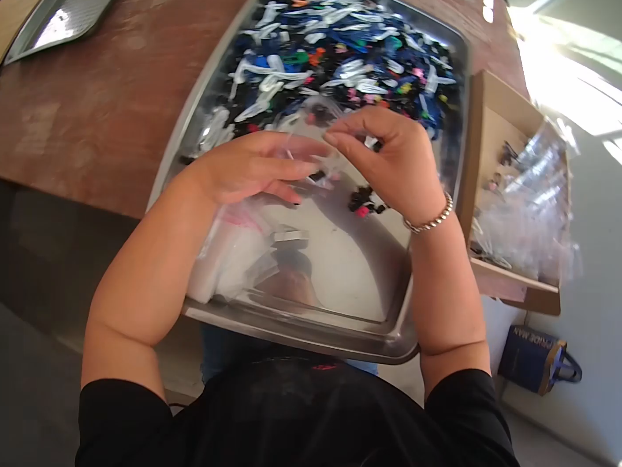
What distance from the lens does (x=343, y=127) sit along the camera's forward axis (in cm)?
22.4

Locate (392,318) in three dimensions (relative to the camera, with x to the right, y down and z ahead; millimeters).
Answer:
(118, 123, 368)

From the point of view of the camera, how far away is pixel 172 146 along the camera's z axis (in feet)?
0.928

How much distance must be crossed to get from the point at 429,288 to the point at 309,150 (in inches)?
7.74

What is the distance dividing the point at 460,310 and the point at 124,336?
35.6 cm

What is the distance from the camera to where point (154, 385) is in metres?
0.193

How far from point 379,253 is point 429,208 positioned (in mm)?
197

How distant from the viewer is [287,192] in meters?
0.312

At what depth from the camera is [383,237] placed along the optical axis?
400mm

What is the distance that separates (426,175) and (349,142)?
0.072 m

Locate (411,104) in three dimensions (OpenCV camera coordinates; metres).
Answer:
(0.148, -0.192, 0.350)

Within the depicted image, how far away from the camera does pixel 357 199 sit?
35.3 centimetres

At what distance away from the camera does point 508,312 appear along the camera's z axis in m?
1.025

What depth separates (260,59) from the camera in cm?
31.6

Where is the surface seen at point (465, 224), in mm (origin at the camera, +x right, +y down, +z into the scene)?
(197, -11, 306)

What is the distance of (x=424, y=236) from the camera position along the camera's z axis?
0.251m
